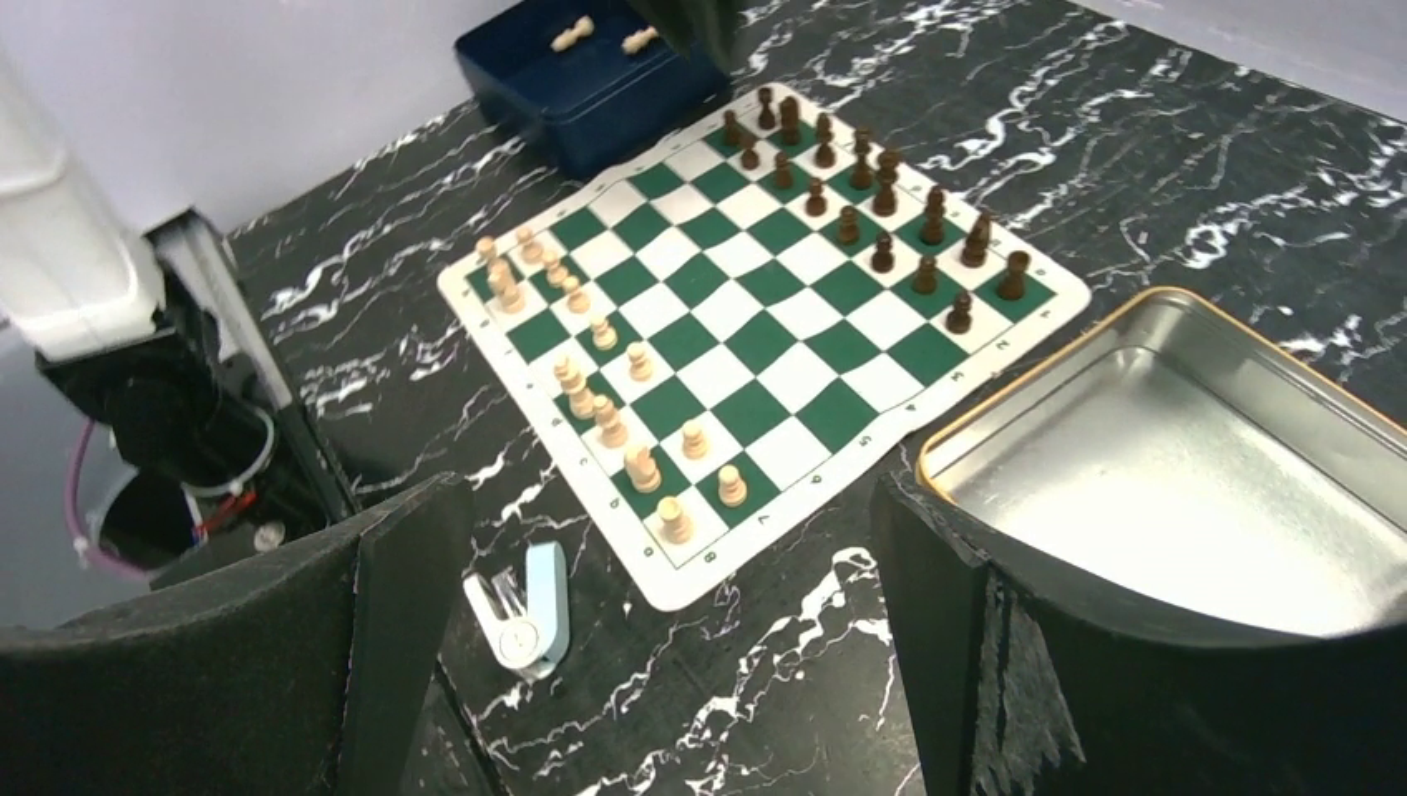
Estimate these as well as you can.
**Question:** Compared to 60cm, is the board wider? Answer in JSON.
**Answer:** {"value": false}

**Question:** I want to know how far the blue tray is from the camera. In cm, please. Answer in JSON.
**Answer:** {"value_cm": 55.7}

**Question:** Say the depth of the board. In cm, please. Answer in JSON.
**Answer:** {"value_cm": 45.4}

